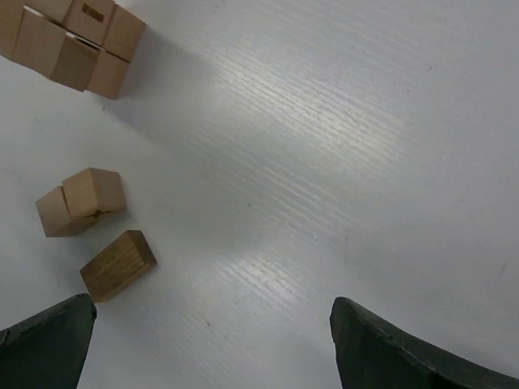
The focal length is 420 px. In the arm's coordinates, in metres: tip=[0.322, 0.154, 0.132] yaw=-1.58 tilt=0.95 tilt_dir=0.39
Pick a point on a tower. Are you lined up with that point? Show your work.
Tower: at (34, 34)
Spot straight below the gripper: (313, 278)
Error right in the picture: about -0.142 m
Error up in the picture: about 0.144 m
Picture right, in the arm's axes = (cos(yaw), sin(yaw)) = (cos(-1.58), sin(-1.58)) = (-0.009, -1.000)
Picture up, in the arm's axes = (-sin(yaw), cos(yaw)) = (1.000, -0.009)
Move = error right * picture right + error up * picture up = -0.142 * (-0.009, -1.000) + 0.144 * (1.000, -0.009) = (0.145, 0.141) m
Goal = tip + move = (0.322, 0.154) + (0.145, 0.141) = (0.467, 0.295) m
Distance to move = sqrt(0.145^2 + 0.141^2) = 0.202 m
Lined up (within 0.02 m)? 0.202 >= 0.02, so no
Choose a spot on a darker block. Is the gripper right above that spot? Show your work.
Darker block: at (118, 265)
Spot straight below the gripper: (313, 278)
Error right in the picture: about -0.141 m
Error up in the picture: about 0.005 m
Picture right, in the arm's axes = (cos(yaw), sin(yaw)) = (cos(-1.58), sin(-1.58)) = (-0.009, -1.000)
Picture up, in the arm's axes = (-sin(yaw), cos(yaw)) = (1.000, -0.009)
Move = error right * picture right + error up * picture up = -0.141 * (-0.009, -1.000) + 0.005 * (1.000, -0.009) = (0.006, 0.141) m
Goal = tip + move = (0.322, 0.154) + (0.006, 0.141) = (0.328, 0.295) m
Distance to move = sqrt(0.006^2 + 0.141^2) = 0.141 m
Lined up (within 0.02 m)? 0.141 >= 0.02, so no
